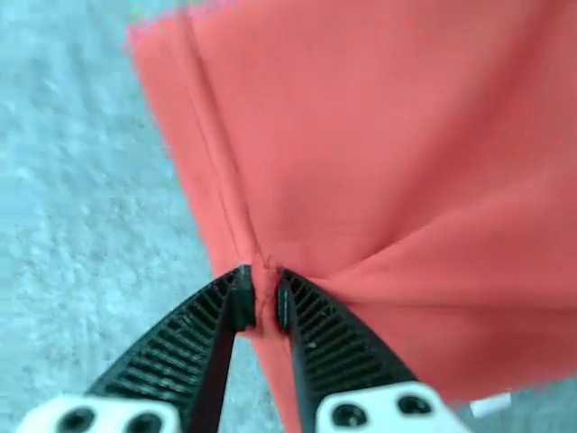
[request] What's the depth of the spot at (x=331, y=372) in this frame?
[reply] approx. 8.4 cm
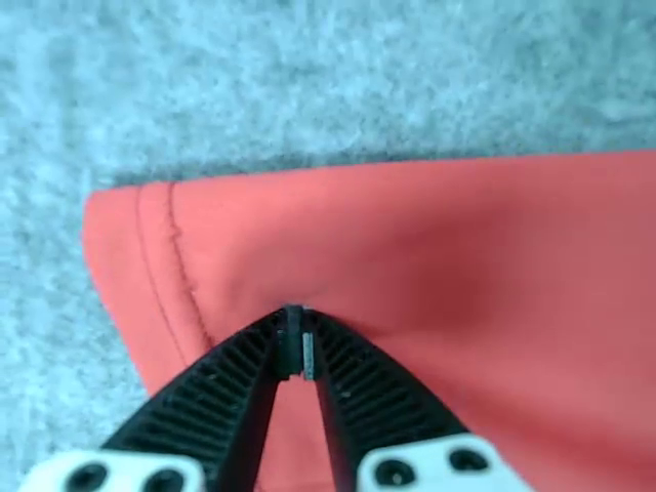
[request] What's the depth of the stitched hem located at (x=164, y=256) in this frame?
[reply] approx. 10.5 cm
